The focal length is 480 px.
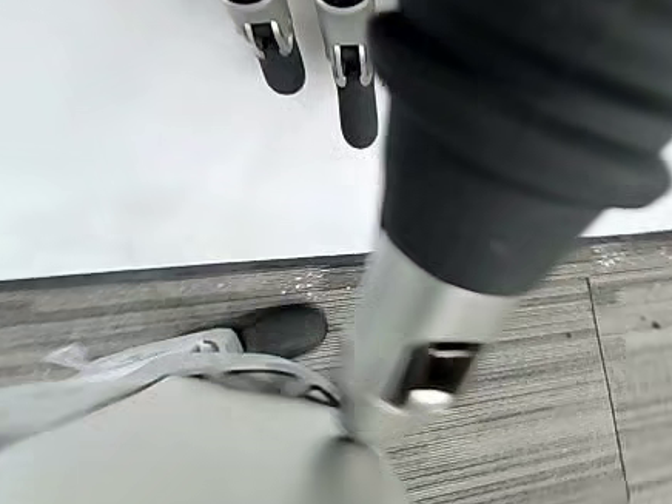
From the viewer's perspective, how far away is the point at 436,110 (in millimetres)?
59

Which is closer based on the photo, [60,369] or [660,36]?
[660,36]

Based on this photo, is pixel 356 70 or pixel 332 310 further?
pixel 332 310

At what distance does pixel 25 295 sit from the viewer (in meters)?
0.591

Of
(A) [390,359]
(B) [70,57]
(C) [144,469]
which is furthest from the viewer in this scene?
(B) [70,57]

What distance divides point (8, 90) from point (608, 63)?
0.298 m

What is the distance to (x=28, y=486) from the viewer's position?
151 millimetres

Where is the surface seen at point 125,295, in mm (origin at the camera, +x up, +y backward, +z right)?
(-50, -598, -243)

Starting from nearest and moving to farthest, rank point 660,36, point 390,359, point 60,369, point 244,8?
point 660,36 < point 390,359 < point 244,8 < point 60,369

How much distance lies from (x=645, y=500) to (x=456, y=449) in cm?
28.0

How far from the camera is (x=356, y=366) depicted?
10.4cm

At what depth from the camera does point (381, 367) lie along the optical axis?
0.324ft

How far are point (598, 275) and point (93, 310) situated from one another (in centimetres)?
66.6

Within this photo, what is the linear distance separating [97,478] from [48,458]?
17 millimetres

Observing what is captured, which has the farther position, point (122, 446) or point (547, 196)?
point (122, 446)

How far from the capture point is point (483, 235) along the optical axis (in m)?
0.067

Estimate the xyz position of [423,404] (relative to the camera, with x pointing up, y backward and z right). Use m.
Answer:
(-0.032, -0.102, 0.019)

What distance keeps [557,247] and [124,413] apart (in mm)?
167

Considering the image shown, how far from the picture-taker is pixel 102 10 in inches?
9.18

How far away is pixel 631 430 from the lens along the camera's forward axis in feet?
2.097

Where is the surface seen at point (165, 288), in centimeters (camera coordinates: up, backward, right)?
(-4.3, -60.3, -20.0)

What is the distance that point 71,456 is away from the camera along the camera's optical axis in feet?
0.529

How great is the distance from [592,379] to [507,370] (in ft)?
0.421
